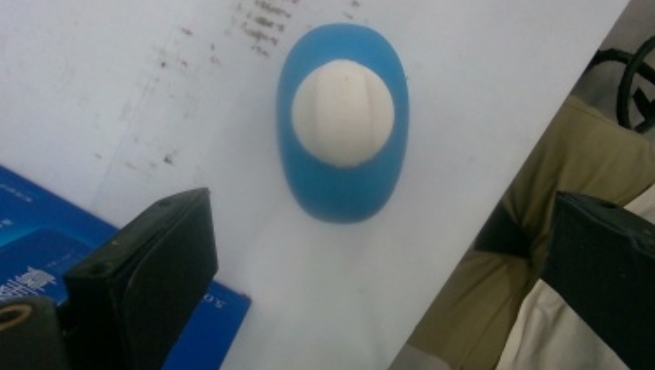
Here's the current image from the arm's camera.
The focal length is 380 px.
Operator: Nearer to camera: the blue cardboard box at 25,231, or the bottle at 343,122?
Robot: The bottle.
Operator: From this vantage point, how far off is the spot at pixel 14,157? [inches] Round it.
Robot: Around 13 in.
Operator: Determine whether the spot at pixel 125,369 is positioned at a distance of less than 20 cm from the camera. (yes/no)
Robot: Yes.
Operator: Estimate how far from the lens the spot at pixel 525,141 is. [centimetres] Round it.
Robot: Around 30 cm.
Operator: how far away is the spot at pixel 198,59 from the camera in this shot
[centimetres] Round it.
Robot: Around 30 cm.
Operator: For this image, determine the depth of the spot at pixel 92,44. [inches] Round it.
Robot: Around 12 in.
